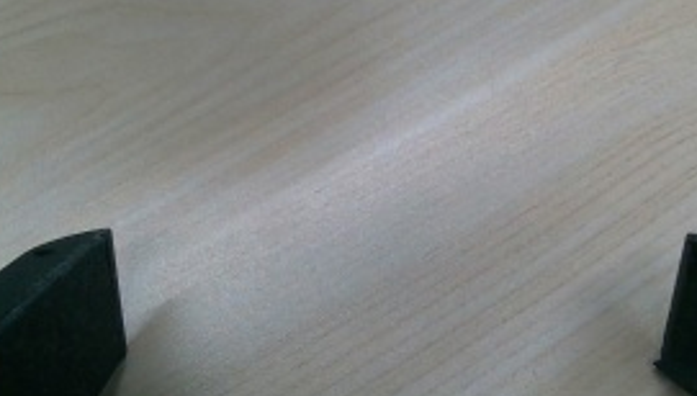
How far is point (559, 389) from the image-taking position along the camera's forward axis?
0.094 m

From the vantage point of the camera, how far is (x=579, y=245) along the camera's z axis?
0.107m

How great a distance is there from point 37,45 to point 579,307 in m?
0.132

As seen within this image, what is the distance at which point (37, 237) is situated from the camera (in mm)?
108

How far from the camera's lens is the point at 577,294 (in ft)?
0.335

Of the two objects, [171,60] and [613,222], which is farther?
[171,60]

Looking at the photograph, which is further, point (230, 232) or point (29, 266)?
point (230, 232)

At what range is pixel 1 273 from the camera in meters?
0.070

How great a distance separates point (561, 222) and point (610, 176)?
0.016 metres

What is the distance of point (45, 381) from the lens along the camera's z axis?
6.6 centimetres

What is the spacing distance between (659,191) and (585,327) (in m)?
0.034

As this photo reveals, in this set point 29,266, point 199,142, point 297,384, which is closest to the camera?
point 29,266

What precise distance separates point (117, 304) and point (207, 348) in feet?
0.063

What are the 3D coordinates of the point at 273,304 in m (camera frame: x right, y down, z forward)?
(-0.014, 0.020, 0.101)

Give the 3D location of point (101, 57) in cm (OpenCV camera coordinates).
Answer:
(-5.7, -3.2, 12.9)

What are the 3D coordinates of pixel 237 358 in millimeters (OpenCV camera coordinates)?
(-19, 28, 97)

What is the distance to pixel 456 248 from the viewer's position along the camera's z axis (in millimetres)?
106

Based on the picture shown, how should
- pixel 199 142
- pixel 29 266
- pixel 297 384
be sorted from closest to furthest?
pixel 29 266, pixel 297 384, pixel 199 142

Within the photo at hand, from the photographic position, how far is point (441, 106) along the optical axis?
12.2 cm

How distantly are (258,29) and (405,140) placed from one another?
4.6 centimetres

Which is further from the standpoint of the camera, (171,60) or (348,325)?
(171,60)

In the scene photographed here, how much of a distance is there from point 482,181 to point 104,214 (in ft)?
0.249

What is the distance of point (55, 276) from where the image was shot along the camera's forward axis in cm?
7.0
